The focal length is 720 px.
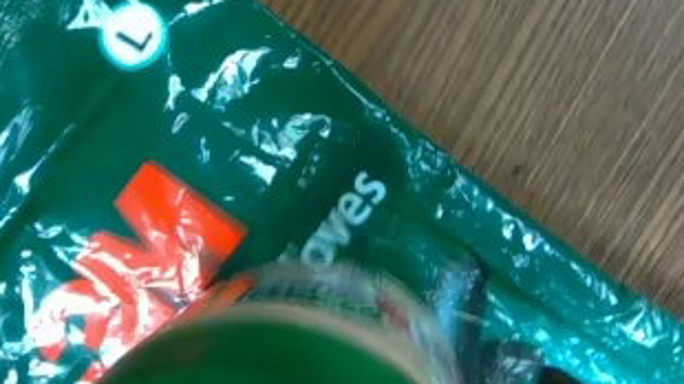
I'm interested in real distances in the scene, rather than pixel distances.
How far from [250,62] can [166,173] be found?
3.2 cm

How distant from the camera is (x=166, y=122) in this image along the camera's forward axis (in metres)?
0.161

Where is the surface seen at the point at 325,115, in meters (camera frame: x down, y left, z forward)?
(-0.017, 0.004, 0.160)

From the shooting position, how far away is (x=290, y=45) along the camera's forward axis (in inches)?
6.26

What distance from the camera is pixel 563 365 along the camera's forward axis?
0.170m

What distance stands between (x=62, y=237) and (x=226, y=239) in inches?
1.56

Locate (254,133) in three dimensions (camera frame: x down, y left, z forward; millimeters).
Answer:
(-13, 20, 161)

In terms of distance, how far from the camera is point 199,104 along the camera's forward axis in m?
0.160

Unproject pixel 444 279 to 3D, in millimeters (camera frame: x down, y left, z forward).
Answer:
(19, -22, 166)

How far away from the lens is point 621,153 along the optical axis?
170 millimetres

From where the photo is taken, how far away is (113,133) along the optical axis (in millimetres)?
162

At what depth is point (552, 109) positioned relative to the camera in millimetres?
170

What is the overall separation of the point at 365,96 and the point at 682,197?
0.246ft

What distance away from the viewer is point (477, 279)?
6.51 inches

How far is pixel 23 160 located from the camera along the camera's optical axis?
0.534 ft

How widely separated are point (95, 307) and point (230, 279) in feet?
0.123

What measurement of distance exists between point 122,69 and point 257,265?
0.055m

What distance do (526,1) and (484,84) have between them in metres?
0.021
